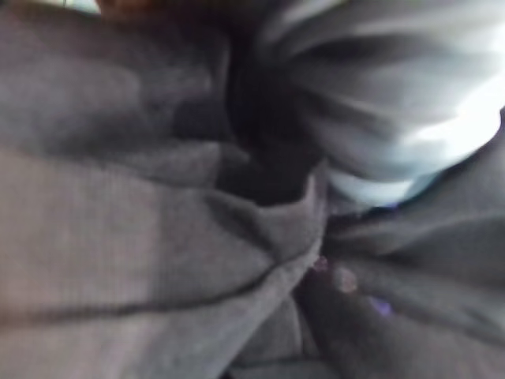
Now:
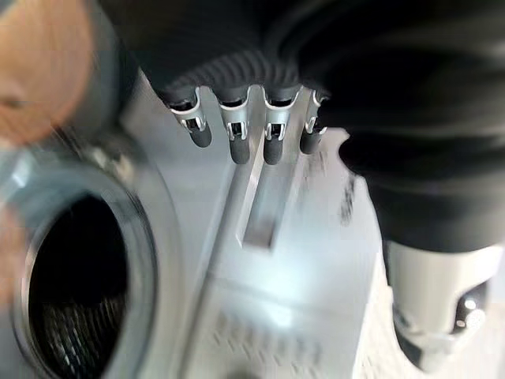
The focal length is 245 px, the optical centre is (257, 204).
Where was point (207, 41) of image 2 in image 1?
moved
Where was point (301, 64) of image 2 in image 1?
moved
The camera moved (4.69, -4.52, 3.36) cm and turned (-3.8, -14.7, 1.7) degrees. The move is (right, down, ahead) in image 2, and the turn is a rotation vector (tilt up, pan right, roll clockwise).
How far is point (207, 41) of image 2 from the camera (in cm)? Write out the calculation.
In image 1: it moved, so can't triangulate
Depth ≈ 6.6 cm
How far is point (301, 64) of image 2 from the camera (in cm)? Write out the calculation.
In image 1: it moved, so can't triangulate
Depth ≈ 6.3 cm
